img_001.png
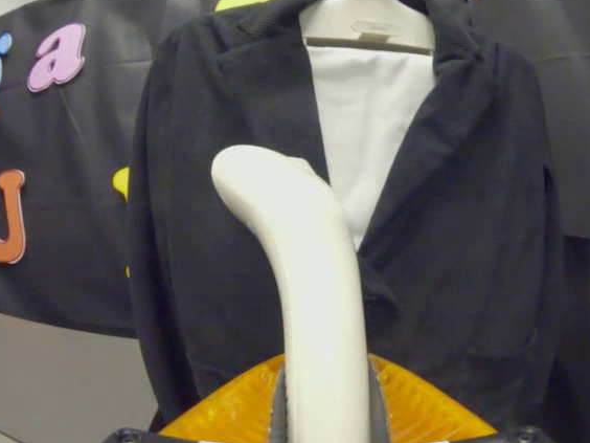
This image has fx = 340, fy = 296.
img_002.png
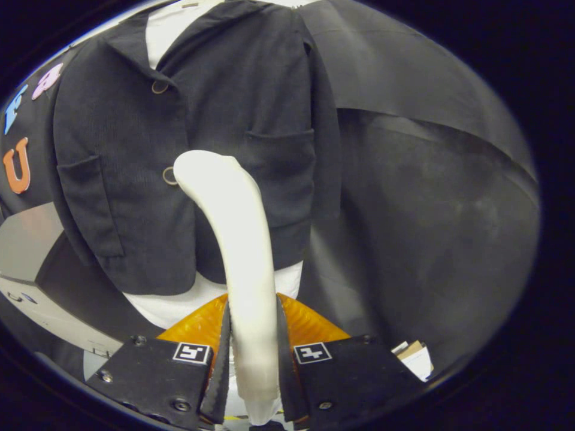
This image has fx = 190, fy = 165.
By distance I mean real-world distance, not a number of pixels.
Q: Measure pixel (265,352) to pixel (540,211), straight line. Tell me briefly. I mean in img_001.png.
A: They're about 11.6 in apart.
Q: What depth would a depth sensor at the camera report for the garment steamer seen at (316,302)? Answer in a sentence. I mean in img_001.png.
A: The camera is 4.3 in from the garment steamer seen at (316,302).
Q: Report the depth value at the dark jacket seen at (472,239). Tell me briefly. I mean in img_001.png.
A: Roughly 10.2 in from the viewpoint.
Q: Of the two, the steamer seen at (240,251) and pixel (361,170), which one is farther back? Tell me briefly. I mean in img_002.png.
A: It would be pixel (361,170).
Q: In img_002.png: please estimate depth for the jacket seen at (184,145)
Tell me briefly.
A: Close to 6.2 in.
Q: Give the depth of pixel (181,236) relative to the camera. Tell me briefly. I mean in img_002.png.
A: Around 7.3 in.
